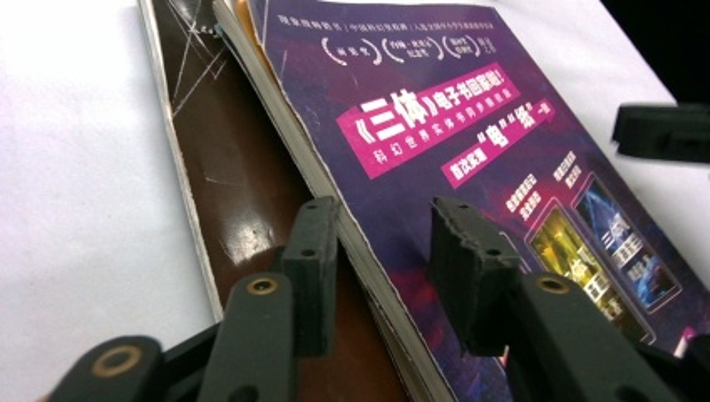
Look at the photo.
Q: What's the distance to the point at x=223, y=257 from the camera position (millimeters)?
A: Close to 104 millimeters.
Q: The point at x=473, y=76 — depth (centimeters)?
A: Looks like 18.5 centimeters.
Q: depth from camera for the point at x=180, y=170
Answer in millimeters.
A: Estimated at 109 millimeters.
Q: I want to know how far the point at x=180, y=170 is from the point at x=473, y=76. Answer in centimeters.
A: They're about 14.7 centimeters apart.
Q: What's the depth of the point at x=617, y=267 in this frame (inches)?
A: About 6.5 inches from the camera.
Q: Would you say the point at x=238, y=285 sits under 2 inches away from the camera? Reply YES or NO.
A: NO
